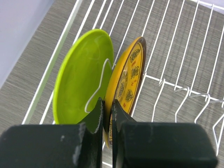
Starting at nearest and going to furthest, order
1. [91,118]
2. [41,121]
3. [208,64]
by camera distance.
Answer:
[91,118]
[41,121]
[208,64]

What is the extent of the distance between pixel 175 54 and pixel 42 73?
27.4 cm

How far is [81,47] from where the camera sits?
0.489 ft

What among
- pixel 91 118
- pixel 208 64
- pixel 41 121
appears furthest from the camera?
pixel 208 64

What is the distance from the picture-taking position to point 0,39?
0.247 meters

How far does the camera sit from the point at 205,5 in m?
0.296

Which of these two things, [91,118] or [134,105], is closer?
[91,118]

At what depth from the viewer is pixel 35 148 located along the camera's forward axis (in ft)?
0.100

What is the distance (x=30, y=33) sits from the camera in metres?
0.293

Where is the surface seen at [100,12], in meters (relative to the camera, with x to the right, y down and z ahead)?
(-0.024, -0.154, 0.291)

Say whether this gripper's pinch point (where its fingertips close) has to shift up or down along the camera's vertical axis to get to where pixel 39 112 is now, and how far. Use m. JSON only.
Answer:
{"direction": "down", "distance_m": 0.036}

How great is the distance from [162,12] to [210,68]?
15.4cm

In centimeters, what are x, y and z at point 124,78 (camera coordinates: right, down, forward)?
(1.6, -0.8, 18.8)

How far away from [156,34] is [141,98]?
0.140 m

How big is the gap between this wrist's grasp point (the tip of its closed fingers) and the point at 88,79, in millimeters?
52

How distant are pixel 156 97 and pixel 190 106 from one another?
0.070 m

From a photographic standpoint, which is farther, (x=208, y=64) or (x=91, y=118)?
(x=208, y=64)

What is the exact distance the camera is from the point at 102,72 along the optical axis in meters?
0.214

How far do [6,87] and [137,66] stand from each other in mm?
257

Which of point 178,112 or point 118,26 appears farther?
point 118,26

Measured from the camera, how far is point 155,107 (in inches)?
10.52

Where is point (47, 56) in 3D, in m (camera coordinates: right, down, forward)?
(-0.132, -0.057, 0.280)

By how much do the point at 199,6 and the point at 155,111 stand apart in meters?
0.251

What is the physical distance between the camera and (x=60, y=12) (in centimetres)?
29.4

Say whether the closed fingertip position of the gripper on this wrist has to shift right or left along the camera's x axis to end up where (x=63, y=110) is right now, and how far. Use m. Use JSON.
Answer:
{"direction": "left", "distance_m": 0.050}

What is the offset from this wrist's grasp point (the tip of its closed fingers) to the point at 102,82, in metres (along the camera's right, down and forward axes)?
(-0.013, -0.021, 0.071)

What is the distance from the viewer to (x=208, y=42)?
0.288 meters
